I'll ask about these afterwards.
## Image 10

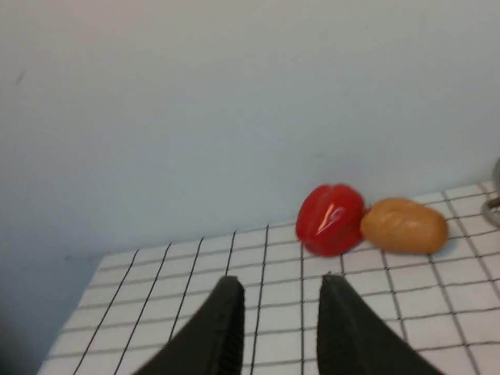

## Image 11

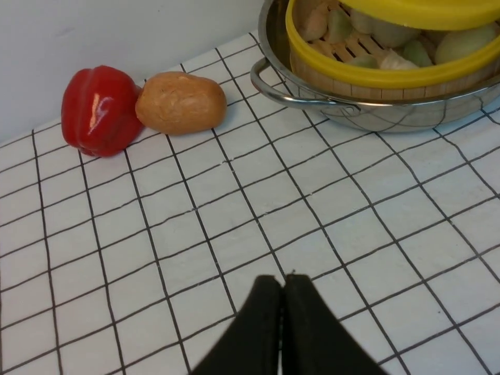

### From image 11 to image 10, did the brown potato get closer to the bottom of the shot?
yes

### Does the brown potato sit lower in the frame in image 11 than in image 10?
no

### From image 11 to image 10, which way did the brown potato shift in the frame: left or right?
right

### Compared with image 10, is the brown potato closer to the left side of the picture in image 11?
yes

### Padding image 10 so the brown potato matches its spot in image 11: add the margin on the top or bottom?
bottom

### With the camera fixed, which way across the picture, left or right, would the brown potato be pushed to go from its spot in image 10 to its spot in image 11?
left

